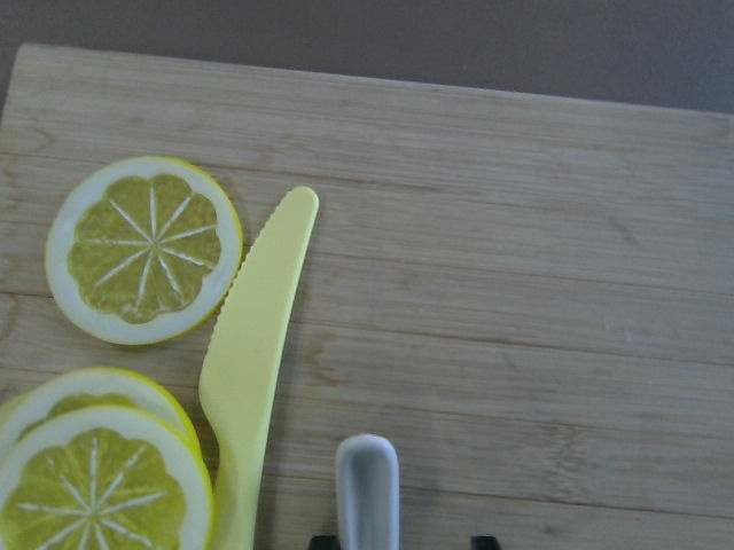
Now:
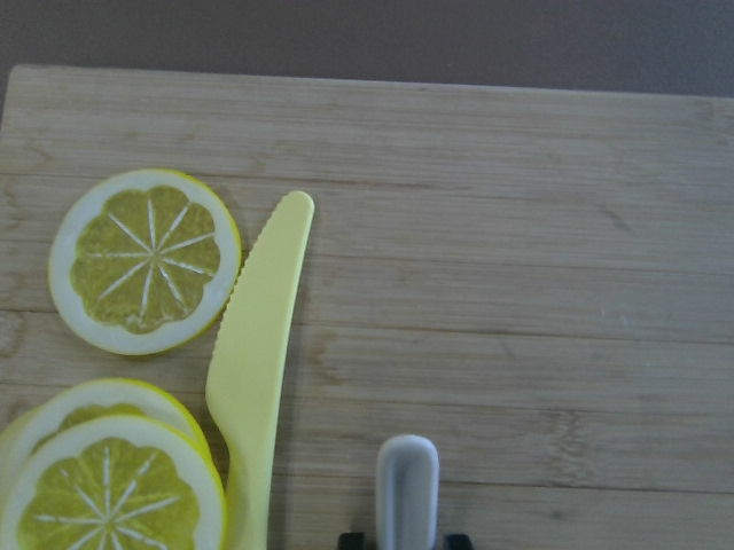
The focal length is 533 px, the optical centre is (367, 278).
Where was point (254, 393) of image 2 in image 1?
[248, 390]
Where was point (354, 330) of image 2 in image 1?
[354, 331]
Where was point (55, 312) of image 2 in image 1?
[50, 296]
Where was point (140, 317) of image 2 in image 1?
[136, 307]
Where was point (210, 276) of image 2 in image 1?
[209, 269]
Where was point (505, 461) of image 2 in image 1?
[499, 472]
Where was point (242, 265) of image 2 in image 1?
[243, 259]
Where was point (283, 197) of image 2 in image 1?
[288, 192]
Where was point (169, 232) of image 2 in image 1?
[170, 221]
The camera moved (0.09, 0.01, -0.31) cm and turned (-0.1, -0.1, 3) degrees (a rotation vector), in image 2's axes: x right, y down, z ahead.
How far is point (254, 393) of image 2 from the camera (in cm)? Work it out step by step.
In image 1: (248, 390)
Lens distortion: small
Without the rotation = (248, 390) rotated by (0.1, 0.1, -3) degrees = (255, 395)
Shift in y = 395 - 393 = 2 px, too small to triangulate
Depth ~ 16.1 cm
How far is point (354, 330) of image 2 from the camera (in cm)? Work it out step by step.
In image 1: (354, 331)
Lens distortion: small
Without the rotation = (354, 331) rotated by (0.1, 0.1, -3) degrees = (358, 331)
Shift in x = 358 - 354 = 4 px, too small to triangulate
Depth ~ 17.1 cm
